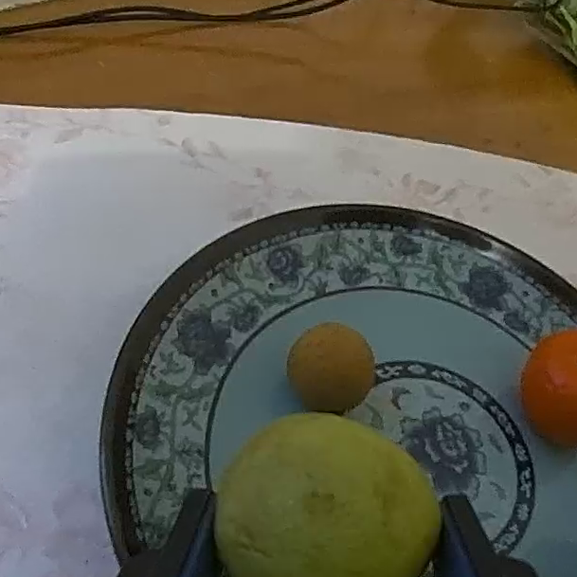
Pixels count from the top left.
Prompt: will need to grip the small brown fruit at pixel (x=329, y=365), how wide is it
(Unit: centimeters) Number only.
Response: 2.2

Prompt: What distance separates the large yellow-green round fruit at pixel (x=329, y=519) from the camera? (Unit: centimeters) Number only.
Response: 9.5

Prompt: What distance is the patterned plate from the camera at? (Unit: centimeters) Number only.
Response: 19.3

